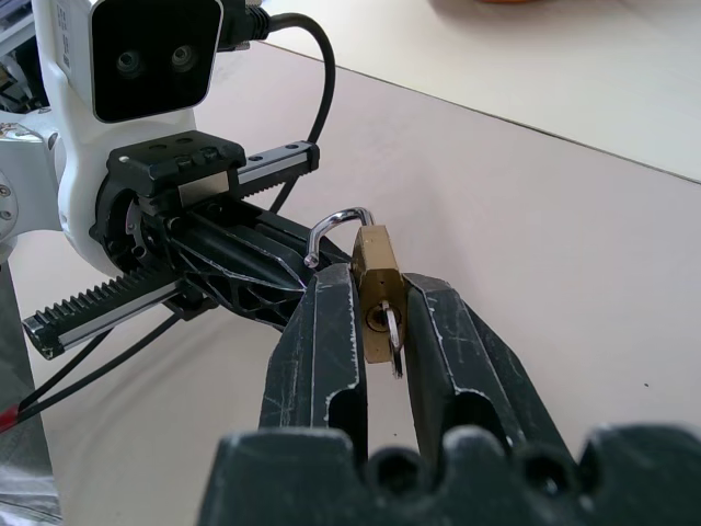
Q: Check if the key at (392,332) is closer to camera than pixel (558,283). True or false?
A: true
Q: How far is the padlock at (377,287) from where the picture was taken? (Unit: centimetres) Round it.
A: 10 centimetres
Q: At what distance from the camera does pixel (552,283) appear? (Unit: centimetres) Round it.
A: 23 centimetres
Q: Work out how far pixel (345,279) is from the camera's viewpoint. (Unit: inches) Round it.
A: 4 inches
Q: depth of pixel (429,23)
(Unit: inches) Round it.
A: 17 inches
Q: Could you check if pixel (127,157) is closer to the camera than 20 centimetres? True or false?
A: true
